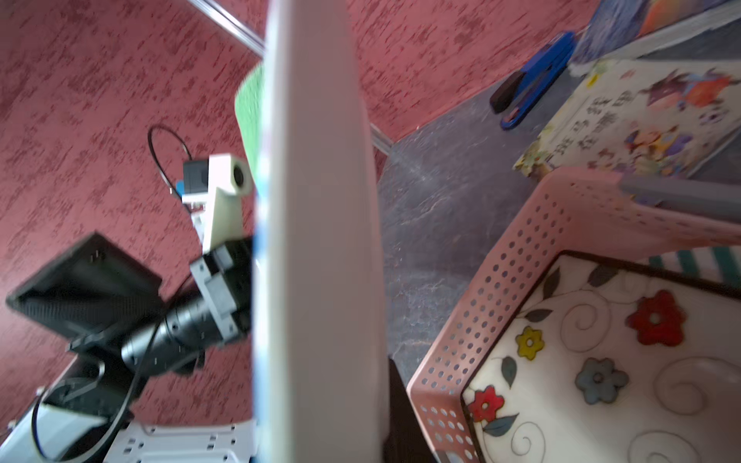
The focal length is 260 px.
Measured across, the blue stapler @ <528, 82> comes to 5.6 cm.
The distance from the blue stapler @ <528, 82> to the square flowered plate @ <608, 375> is 41.1 cm.
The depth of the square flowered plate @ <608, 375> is 19.5 cm.
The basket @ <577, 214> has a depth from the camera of 29.7 cm.
